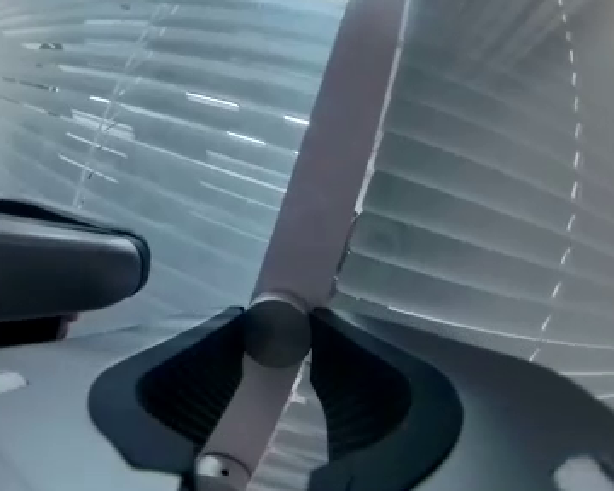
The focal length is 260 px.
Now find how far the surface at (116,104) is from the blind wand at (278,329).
Approximately 0.229 meters.
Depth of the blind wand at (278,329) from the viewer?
0.115 meters or so.
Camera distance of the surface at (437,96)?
That's 0.150 meters.
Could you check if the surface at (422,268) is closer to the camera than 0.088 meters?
no
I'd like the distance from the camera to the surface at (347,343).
Close to 0.085 meters.
